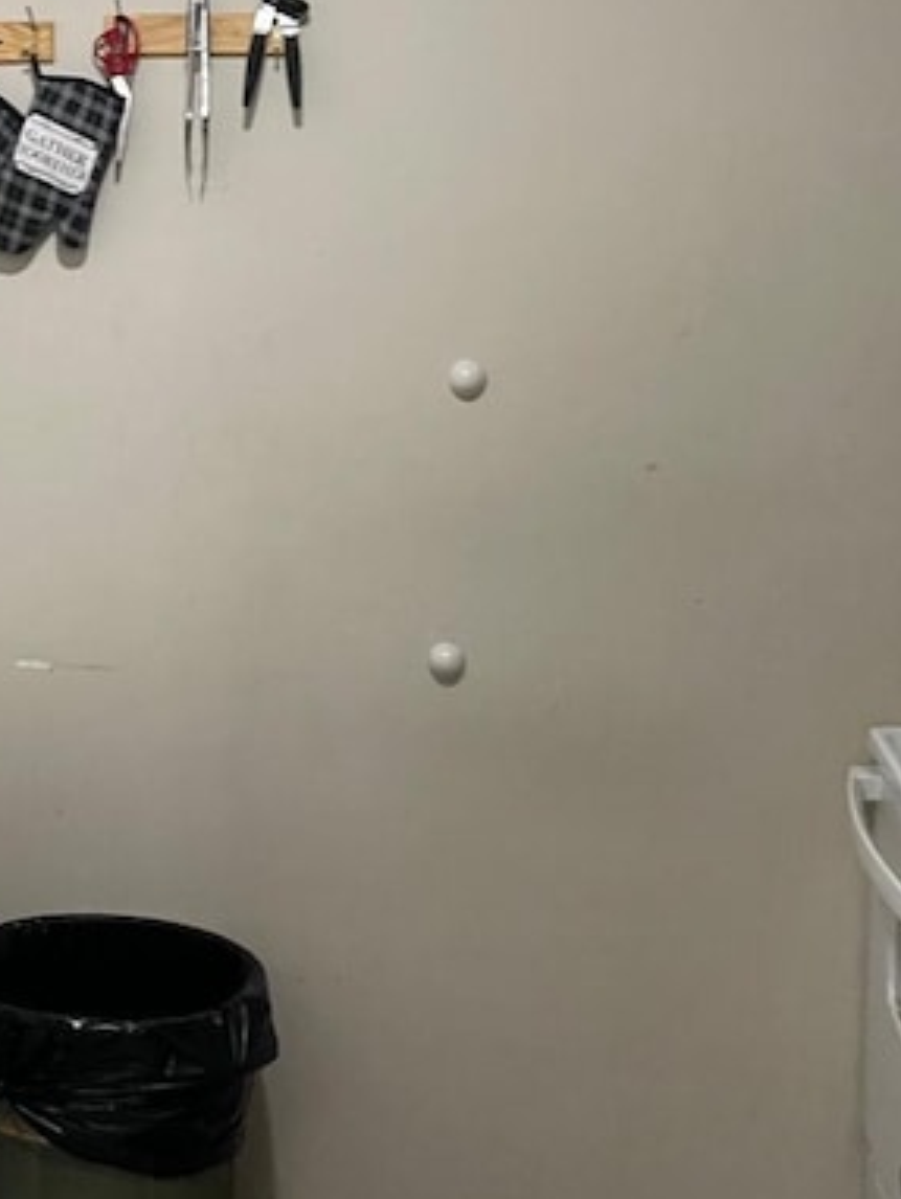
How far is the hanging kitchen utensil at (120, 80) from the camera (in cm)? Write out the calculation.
Edges: (133, 20), (116, 176)
Physical size ≈ 22.8 cm
Size in pixels = sqrt((133 - 116)^2 + (176 - 20)^2) = 157 px
Focal length ≈ 1990 px
Distance from the camera = focal length * physical size / size in pixels = 1990 * 22.8 / 157 = 289.0 cm
